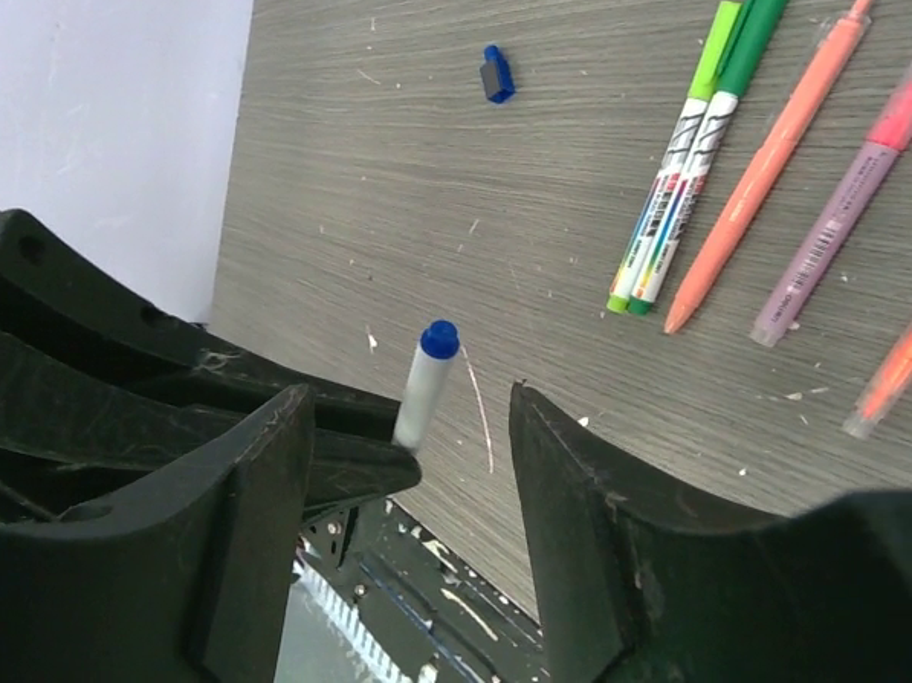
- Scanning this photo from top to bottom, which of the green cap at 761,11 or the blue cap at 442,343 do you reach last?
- the blue cap
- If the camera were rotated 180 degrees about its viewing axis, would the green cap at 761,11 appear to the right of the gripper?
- no
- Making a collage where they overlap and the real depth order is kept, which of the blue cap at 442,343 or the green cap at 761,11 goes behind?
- the green cap
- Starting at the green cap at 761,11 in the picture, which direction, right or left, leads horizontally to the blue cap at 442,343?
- left
